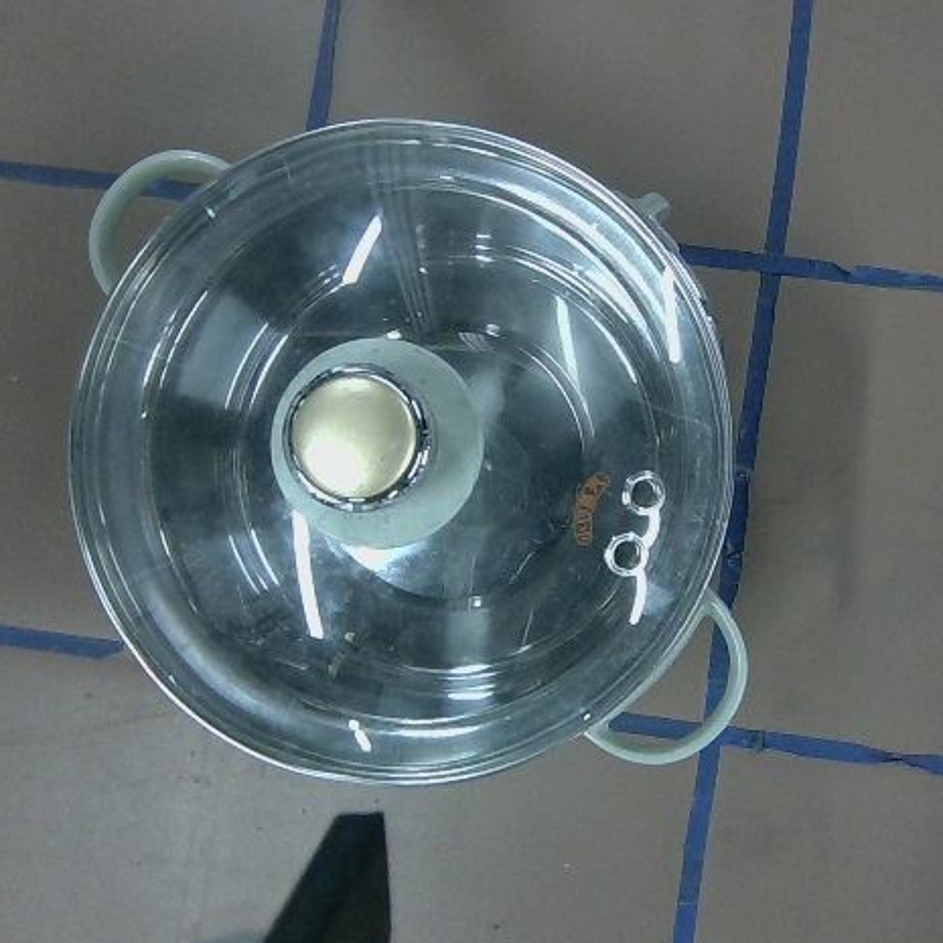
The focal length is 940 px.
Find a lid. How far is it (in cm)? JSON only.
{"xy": [402, 416], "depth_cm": 28.2}
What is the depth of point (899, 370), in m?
0.470
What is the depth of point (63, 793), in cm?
47.2
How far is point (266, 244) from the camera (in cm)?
36.8
